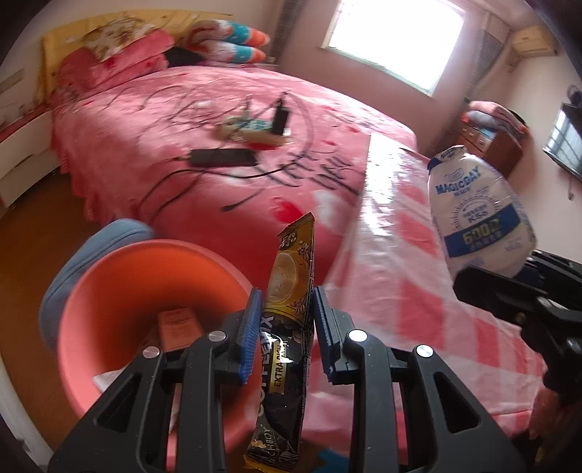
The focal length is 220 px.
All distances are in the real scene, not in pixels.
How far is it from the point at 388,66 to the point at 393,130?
5.788 ft

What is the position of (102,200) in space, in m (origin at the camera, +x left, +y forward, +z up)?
(0.501, 0.442, 0.101)

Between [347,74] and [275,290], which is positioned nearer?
[275,290]

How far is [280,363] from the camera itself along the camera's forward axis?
0.09 metres

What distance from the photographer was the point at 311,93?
1.12m

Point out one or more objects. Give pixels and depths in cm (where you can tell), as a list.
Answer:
- black-and-gold coffee sachet (291,328): 10.4 cm
- orange bin (91,291)
- bed (182,164): 36.2 cm

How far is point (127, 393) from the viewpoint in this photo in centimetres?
4.3

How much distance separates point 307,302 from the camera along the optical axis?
4.49 inches

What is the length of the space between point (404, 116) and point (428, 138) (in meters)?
0.39

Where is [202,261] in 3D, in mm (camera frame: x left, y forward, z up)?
(90, 221, -25)

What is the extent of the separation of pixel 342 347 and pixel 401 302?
0.11 meters

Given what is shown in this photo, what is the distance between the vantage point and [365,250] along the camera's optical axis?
0.622 feet

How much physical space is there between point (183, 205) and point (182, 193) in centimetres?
2.5

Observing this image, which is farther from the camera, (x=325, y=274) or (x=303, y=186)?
(x=303, y=186)

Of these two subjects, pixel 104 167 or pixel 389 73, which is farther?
pixel 389 73

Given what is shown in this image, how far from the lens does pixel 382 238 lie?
20.5 cm

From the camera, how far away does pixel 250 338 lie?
0.08 metres

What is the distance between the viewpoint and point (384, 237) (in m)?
0.21
